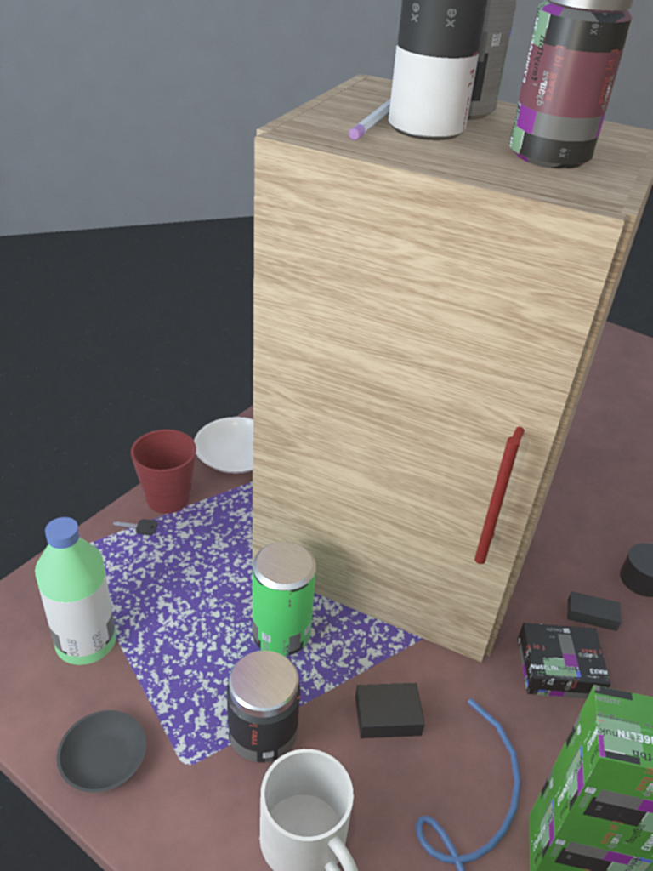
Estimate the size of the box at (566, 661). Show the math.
True span ≈ 8.8 cm
Opposite edges: (521, 658), (604, 664)
Apparent span = √((604 − 521)² + (664 − 658)²) = 83 px
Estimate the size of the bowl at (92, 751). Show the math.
True span ≈ 8.3 cm
Opposite edges: (57, 751), (144, 751)
Apparent span = 144 − 57 = 87 px
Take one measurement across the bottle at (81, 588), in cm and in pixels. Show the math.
True span ≈ 6.4 cm
Opposite edges: (41, 596), (107, 584)
Apparent span = √((107 − 41)² + (596 − 584)²) = 67 px
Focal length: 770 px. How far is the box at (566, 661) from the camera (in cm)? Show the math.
Distance from the camera = focal length × true span ÷ apparent span = 770 × 8.8 ÷ 83 = 81.6 cm
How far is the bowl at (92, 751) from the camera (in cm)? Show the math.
Distance from the camera = focal length × true span ÷ apparent span = 770 × 8.3 ÷ 87 = 73.5 cm
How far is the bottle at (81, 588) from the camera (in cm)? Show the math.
Distance from the camera = focal length × true span ÷ apparent span = 770 × 6.4 ÷ 67 = 73.6 cm
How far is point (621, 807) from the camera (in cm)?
58.5
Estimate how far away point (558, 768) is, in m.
0.660
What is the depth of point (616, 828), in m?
0.605
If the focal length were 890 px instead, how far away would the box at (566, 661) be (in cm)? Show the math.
Distance from the camera = focal length × true span ÷ apparent span = 890 × 8.8 ÷ 83 = 94.4 cm
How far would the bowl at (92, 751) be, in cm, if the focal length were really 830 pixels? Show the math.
Distance from the camera = focal length × true span ÷ apparent span = 830 × 8.3 ÷ 87 = 79.2 cm
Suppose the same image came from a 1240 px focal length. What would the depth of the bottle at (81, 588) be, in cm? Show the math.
Distance from the camera = focal length × true span ÷ apparent span = 1240 × 6.4 ÷ 67 = 118.4 cm
